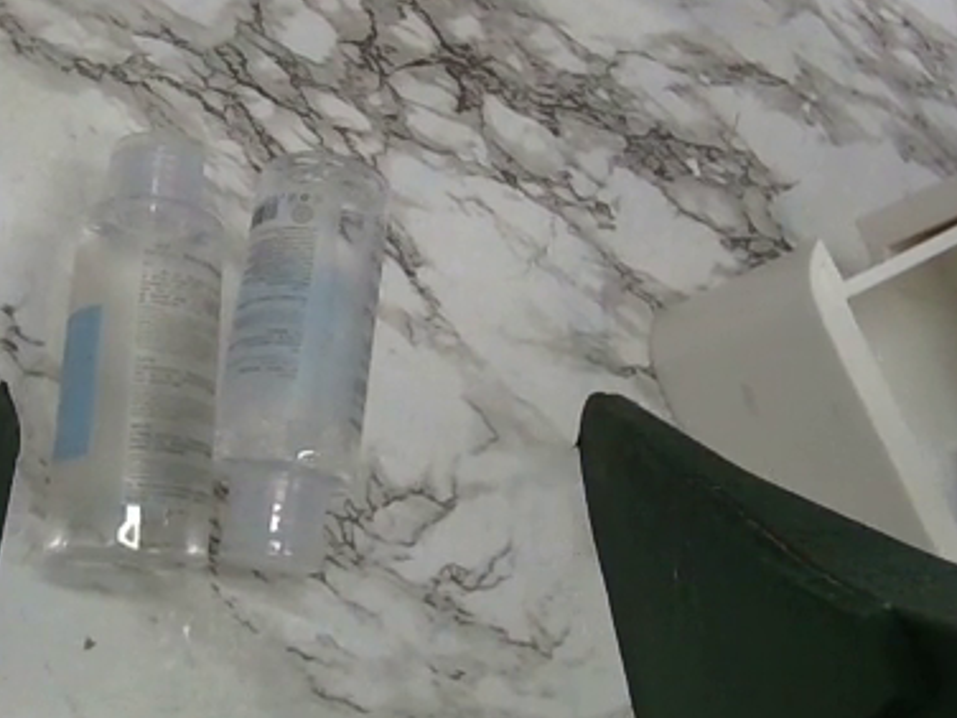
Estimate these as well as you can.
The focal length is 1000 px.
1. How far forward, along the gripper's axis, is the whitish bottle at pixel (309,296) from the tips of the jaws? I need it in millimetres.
It's 94 mm.
